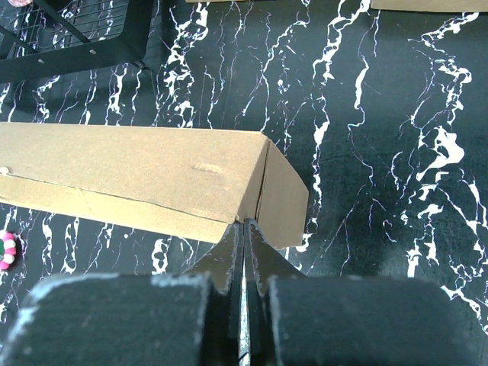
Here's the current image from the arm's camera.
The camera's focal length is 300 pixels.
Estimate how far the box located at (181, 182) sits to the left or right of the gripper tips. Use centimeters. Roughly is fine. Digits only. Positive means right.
-3
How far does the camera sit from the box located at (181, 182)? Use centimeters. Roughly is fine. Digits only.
15
